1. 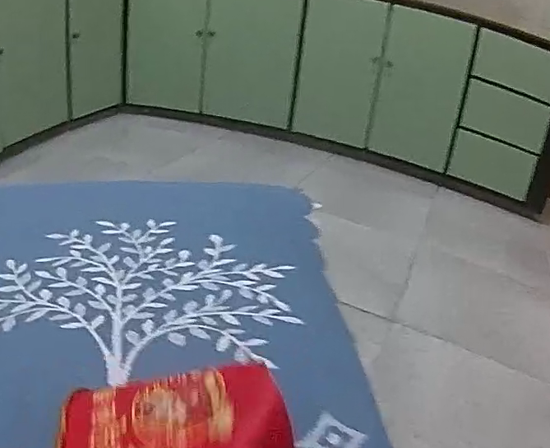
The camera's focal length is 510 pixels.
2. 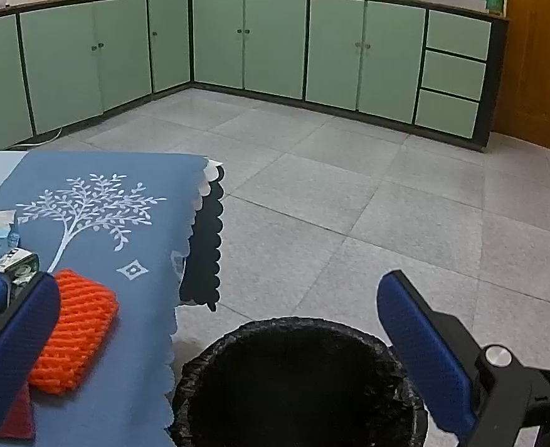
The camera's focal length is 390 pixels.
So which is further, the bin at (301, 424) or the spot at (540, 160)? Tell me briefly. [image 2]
Farther: the spot at (540, 160)
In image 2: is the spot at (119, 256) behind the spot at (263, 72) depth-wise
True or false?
false
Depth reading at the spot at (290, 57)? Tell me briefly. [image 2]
Roughly 7.4ft from the viewpoint.
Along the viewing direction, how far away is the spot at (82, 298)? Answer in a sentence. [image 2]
That's 1.0ft.
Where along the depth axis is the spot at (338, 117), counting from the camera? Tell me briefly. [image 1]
Close to 7.2ft.
